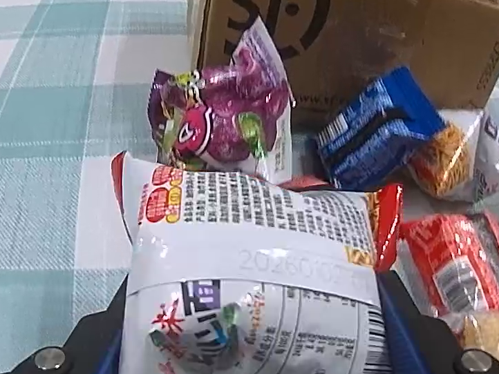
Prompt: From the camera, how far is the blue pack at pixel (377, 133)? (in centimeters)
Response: 22.0

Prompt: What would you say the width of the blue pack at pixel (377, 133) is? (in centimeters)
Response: 4.6

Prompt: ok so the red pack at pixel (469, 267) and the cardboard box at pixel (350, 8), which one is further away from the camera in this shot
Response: cardboard box

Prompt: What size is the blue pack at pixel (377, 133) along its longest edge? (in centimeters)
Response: 7.3

